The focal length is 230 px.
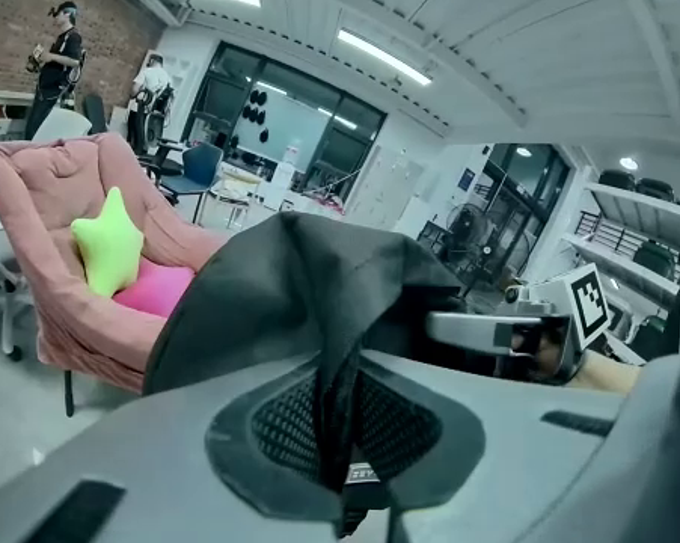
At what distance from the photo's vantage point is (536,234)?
585.3 cm

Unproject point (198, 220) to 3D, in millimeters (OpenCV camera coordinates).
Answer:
(-1486, -499, 2106)

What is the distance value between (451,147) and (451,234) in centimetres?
192.8

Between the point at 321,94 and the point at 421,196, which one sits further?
the point at 421,196

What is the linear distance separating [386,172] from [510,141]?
2.122m

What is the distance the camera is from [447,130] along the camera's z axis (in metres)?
3.916

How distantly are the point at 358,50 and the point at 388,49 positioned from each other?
24.44 inches

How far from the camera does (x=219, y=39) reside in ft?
8.834

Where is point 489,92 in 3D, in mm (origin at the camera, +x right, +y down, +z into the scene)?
(1875, -2121, 2001)

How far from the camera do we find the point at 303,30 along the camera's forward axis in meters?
2.414

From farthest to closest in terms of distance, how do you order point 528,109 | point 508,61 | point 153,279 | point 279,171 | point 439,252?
point 439,252 > point 279,171 > point 528,109 > point 508,61 > point 153,279

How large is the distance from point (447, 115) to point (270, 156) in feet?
11.564

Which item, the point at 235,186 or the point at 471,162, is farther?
the point at 471,162

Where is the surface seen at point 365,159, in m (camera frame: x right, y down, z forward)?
(0.546, -2.309, 4.333)

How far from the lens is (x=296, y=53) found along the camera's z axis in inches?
118.26

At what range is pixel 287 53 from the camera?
3.035 metres

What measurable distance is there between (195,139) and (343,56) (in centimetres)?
333.0

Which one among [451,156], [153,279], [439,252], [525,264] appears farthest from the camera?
[525,264]

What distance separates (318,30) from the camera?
2314 mm

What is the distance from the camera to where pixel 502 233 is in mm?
5652

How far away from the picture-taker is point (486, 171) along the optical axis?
15.912 feet

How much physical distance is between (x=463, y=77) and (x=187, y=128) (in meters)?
4.908

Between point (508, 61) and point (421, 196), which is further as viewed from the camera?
point (421, 196)
